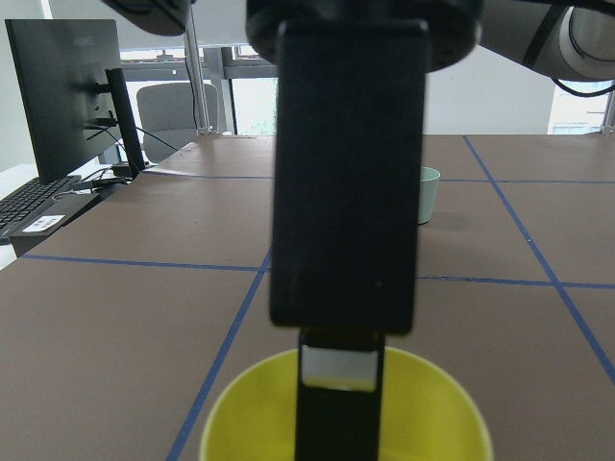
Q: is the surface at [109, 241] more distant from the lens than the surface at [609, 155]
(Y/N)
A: N
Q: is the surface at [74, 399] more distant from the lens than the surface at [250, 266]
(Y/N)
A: N
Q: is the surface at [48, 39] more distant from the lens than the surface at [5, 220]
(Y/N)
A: N
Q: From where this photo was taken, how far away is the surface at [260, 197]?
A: 901 mm
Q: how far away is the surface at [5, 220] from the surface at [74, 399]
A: 811 mm
